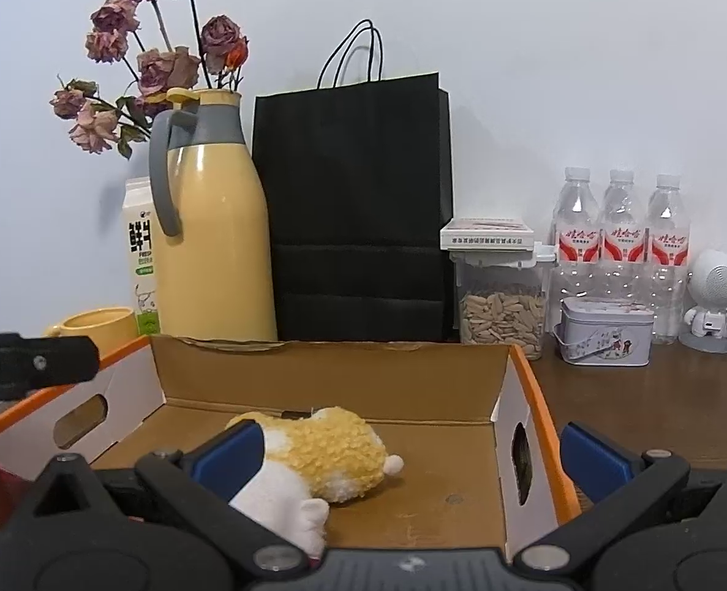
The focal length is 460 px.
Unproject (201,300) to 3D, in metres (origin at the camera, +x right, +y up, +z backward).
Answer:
(-0.168, -0.004, -0.452)

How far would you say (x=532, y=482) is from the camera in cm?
19.9

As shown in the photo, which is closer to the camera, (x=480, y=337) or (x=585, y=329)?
(x=585, y=329)

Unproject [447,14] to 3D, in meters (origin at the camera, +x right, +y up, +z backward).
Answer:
(0.106, 0.397, -0.544)

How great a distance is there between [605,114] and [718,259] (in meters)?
0.25

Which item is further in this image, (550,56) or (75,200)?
(75,200)

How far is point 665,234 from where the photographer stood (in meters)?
0.48

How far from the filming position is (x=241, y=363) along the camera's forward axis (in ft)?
1.24

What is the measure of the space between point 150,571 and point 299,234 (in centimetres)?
53.4

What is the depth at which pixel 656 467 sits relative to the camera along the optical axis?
2.85 inches

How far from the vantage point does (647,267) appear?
1.621 ft

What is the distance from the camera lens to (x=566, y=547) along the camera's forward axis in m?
0.05

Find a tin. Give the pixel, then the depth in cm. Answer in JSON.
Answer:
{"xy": [606, 331], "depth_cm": 44.6}

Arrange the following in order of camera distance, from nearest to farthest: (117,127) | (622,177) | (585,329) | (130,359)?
1. (130,359)
2. (585,329)
3. (622,177)
4. (117,127)

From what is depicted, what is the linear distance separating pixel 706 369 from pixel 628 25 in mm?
471

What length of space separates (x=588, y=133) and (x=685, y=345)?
1.031 ft

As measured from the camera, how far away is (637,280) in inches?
19.68

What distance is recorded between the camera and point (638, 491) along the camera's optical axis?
0.07 meters
